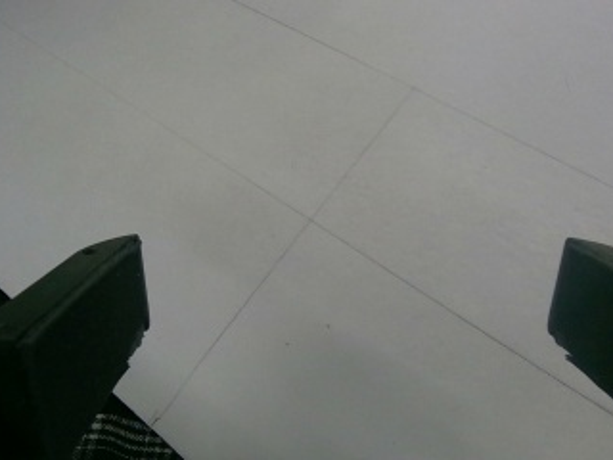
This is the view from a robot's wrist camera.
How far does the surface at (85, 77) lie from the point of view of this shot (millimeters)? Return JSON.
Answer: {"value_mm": 238}
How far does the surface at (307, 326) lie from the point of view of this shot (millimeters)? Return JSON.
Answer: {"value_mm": 178}
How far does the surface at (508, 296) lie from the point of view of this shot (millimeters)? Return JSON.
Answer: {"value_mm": 177}
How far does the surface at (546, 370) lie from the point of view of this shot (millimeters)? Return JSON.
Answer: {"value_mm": 166}
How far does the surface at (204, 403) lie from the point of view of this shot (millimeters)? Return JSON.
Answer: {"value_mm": 169}
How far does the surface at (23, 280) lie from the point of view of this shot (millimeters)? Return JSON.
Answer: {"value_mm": 194}
